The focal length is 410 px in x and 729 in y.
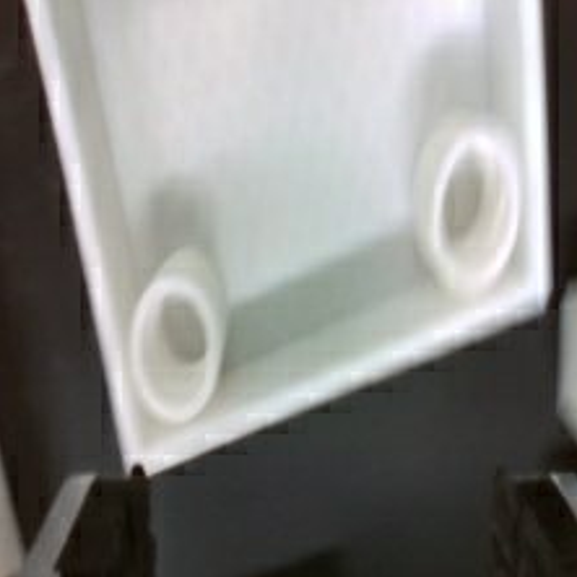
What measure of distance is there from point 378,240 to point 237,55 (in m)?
0.073

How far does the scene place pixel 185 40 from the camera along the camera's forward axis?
16.3cm

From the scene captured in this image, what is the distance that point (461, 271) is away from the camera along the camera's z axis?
0.522 feet

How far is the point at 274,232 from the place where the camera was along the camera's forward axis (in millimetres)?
176

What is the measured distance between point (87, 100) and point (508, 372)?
19.2 cm

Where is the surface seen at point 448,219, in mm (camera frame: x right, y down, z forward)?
(68, -16, 174)

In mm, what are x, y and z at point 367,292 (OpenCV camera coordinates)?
(35, 1, 181)

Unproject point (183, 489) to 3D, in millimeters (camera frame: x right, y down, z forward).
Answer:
(-50, 54, 197)

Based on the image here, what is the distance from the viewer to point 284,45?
164 millimetres

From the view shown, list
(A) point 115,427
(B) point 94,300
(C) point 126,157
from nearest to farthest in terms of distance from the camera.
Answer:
(B) point 94,300 → (C) point 126,157 → (A) point 115,427

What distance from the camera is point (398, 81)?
168 mm

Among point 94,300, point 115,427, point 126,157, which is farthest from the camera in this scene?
point 115,427

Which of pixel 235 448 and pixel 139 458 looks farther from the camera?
pixel 235 448

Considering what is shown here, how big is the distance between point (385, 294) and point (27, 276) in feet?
0.508

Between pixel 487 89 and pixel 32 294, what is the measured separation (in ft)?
0.651

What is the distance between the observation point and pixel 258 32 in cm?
16.3

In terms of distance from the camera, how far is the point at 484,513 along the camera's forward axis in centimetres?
20.5

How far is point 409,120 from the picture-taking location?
0.559ft

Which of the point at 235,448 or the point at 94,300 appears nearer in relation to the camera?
the point at 94,300

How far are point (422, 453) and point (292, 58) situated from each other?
12.0 centimetres

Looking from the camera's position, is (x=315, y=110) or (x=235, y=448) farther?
(x=235, y=448)

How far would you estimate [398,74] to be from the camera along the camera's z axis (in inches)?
6.59

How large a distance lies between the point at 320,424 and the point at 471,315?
0.072m
